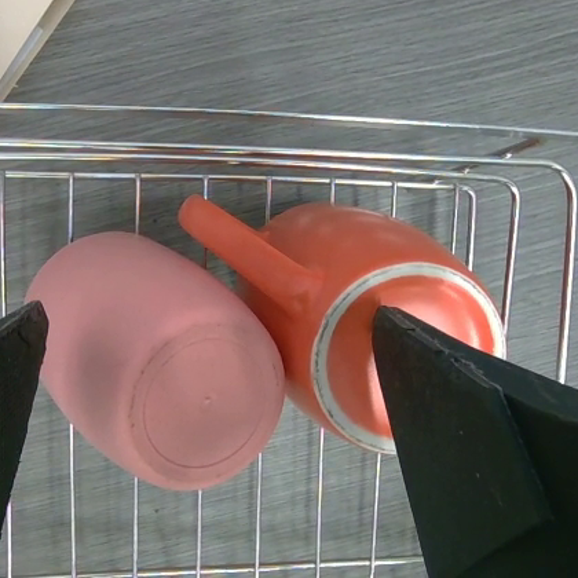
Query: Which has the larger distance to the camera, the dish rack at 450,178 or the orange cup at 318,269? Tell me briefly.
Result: The dish rack, I'd say.
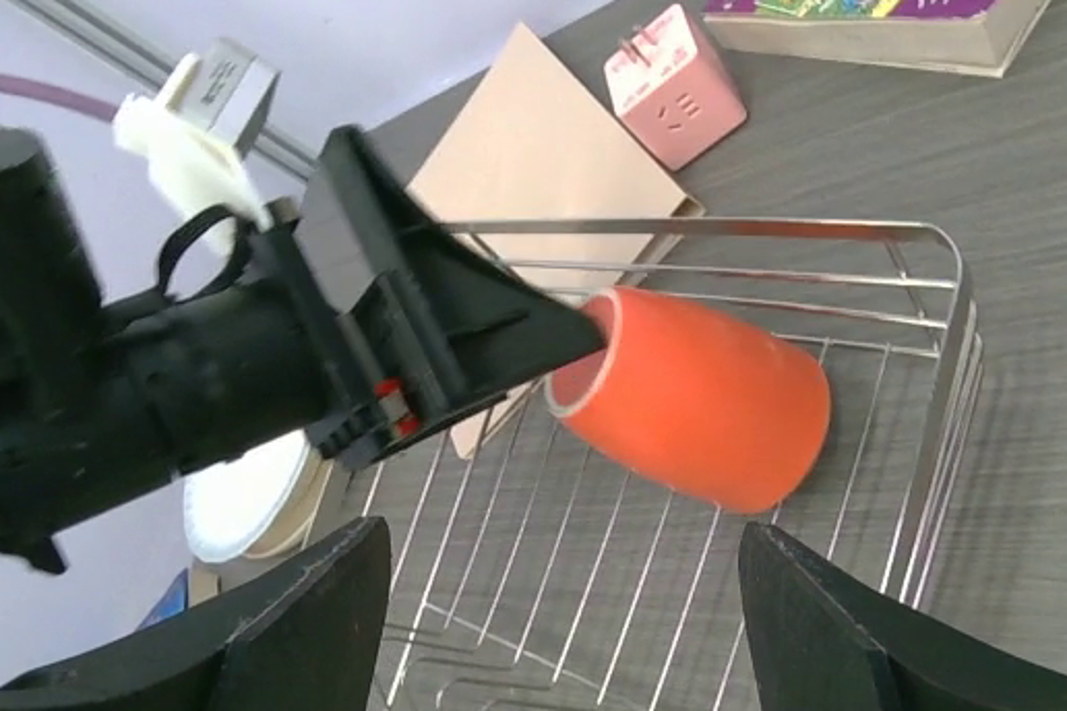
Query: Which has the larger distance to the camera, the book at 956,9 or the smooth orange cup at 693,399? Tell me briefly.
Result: The book, I'd say.
